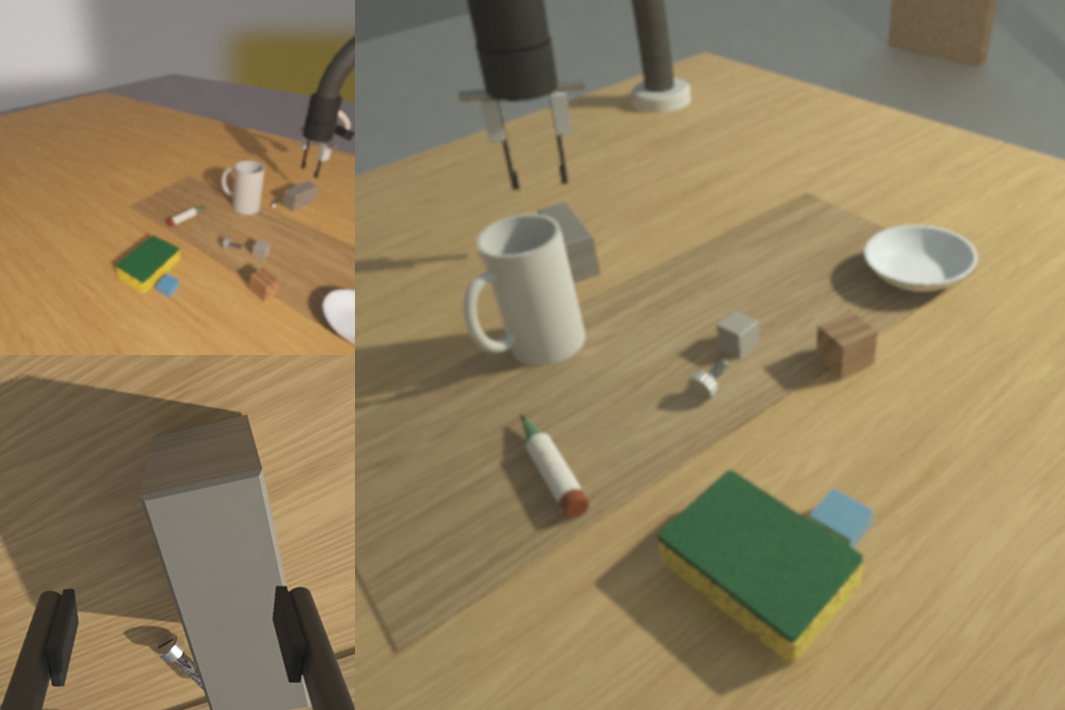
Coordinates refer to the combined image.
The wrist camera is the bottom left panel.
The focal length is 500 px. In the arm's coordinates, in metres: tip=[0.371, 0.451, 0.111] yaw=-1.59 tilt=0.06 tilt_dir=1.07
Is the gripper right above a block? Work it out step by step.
Block: pixel (221, 563)
Spot straight below the gripper: (180, 530)
Gap right in the picture ≈ 0.012 m
Gap up in the picture ≈ -0.010 m
Picture right, in the arm's axes = (cos(yaw), sin(yaw)) = (cos(-1.59), sin(-1.59)) = (-0.019, -1.000)
Picture up, in the arm's axes = (-sin(yaw), cos(yaw)) = (1.000, -0.019)
Move = gap right × picture right + gap up × picture up = 0.012 × (-0.019, -1.000) + (-0.010) × (1.000, -0.019) = (-0.010, -0.012) m
Target = tip + move = (0.371, 0.451) + (-0.010, -0.012) = (0.361, 0.439) m
Distance to move = √((-0.010)² + (-0.012)²) = 0.016 m
Lined up (within 0.02 m)? 0.016 < 0.02, so yes
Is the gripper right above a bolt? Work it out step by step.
Bolt: pixel (175, 653)
Spot straight below the gripper: (180, 530)
Gap right in the picture ≈ -0.002 m
Gap up in the picture ≈ -0.081 m
Picture right, in the arm's axes = (cos(yaw), sin(yaw)) = (cos(-1.59), sin(-1.59)) = (-0.019, -1.000)
Picture up, in the arm's axes = (-sin(yaw), cos(yaw)) = (1.000, -0.019)
Move = gap right × picture right + gap up × picture up = -0.002 × (-0.019, -1.000) + (-0.081) × (1.000, -0.019) = (-0.081, 0.004) m
Target = tip + move = (0.371, 0.451) + (-0.081, 0.004) = (0.290, 0.455) m
Distance to move = √((-0.081)² + 0.004²) = 0.081 m
Lined up (within 0.02 m)? 0.081 ≥ 0.02, so no
